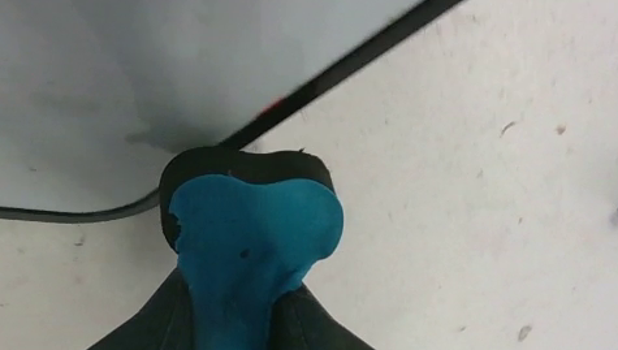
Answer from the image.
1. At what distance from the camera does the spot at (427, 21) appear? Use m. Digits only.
0.172
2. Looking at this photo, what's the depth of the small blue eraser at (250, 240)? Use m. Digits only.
0.116
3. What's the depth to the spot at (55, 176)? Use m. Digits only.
0.142
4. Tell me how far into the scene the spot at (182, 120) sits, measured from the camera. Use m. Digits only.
0.151
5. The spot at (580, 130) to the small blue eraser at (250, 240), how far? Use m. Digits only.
0.172
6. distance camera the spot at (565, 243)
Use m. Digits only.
0.279
